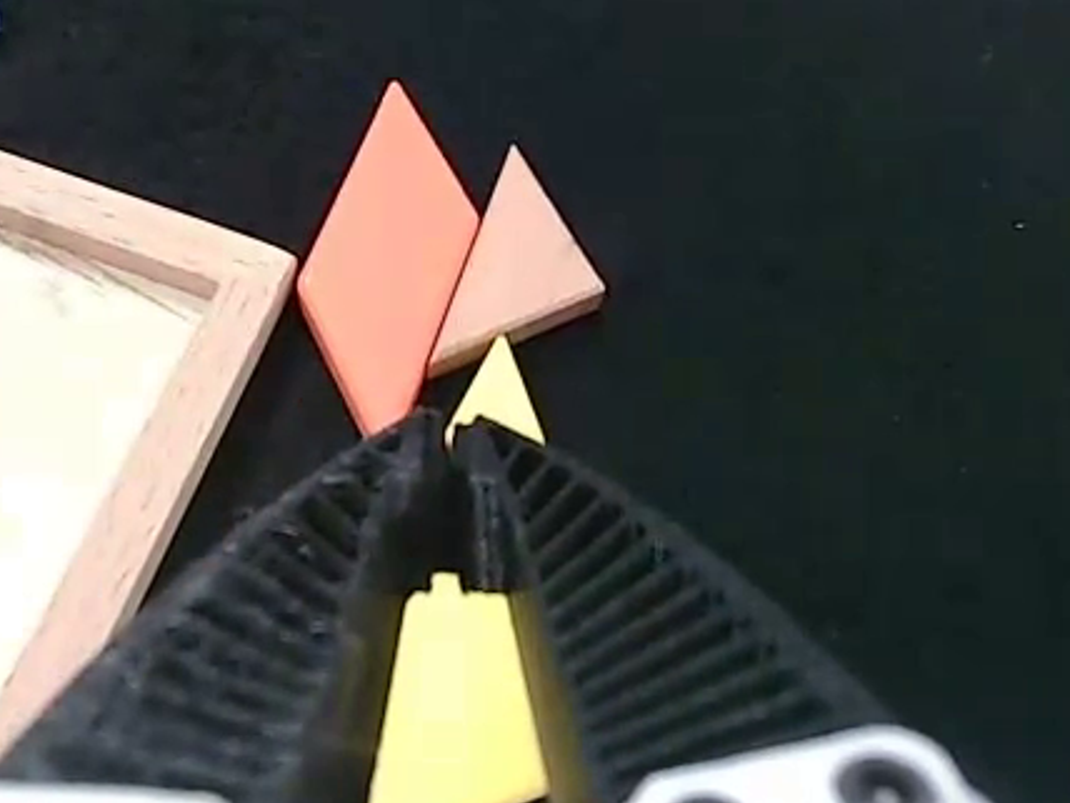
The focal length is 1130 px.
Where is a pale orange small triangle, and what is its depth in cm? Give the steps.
Pixel: (516, 273)
Edge pixels: (469, 260), (596, 307)
Span in pixels = sqrt((596 - 469)^2 + (307 - 260)^2) = 135 px
Physical span ≈ 2.3 cm
Distance = focal length * physical span / span in pixels = 1130 * 2.3 / 135 = 19.3 cm
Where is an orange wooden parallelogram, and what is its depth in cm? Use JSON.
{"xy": [386, 258], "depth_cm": 18.9}
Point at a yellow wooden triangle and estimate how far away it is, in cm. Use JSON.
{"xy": [451, 729], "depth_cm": 15.8}
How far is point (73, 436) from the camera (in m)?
0.17
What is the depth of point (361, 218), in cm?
19.2
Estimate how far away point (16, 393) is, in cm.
17.1
